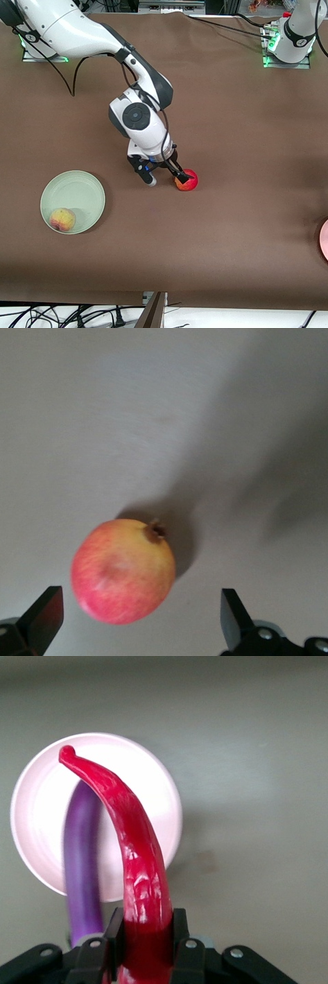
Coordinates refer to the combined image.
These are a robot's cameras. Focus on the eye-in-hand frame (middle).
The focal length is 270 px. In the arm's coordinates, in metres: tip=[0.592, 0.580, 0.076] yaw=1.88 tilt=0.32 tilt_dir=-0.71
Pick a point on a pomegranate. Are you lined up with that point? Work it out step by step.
Pomegranate: pixel (123, 571)
Going straight down, the gripper lands at: (151, 580)
Error right in the picture ≈ -0.016 m
Error up in the picture ≈ 0.008 m
Picture right, in the arm's axes = (cos(yaw), sin(yaw)) = (cos(1.88), sin(1.88)) = (-0.304, 0.953)
Picture up, in the arm's axes = (-sin(yaw), cos(yaw)) = (-0.953, -0.304)
Move = error right · picture right + error up · picture up = -0.016 · (-0.304, 0.953) + 0.008 · (-0.953, -0.304) = (-0.003, -0.018) m
Target = tip + move = (0.592, 0.580) + (-0.003, -0.018) = (0.589, 0.562) m
Distance to move = √((-0.003)² + (-0.018)²) = 0.018 m
Lined up (within 0.02 m)? 0.018 < 0.02, so yes
